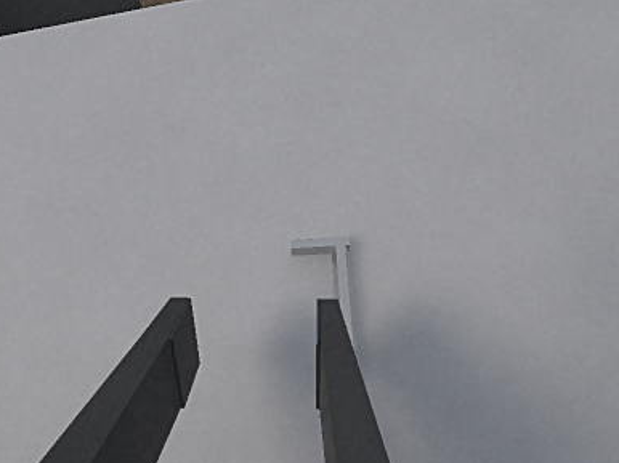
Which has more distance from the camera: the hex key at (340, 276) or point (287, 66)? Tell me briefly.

As for point (287, 66) and the hex key at (340, 276), the farther away is point (287, 66).

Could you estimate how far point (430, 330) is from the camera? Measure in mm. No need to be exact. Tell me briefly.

From the viewpoint of this photo, point (430, 330) is 140 mm away.

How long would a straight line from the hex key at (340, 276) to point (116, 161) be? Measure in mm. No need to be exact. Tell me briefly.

Taking depth into account, the hex key at (340, 276) and point (116, 161) are 108 mm apart.

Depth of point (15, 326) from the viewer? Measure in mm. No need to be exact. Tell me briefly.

From the viewpoint of this photo, point (15, 326) is 151 mm away.

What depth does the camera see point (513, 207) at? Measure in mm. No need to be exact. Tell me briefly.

Point (513, 207) sits 160 mm from the camera.

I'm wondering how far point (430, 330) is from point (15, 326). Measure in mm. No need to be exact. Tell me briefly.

A straight line from point (15, 326) to point (430, 330) would be 141 mm long.

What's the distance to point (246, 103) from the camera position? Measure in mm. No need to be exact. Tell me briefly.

The camera sees point (246, 103) at a depth of 195 mm.

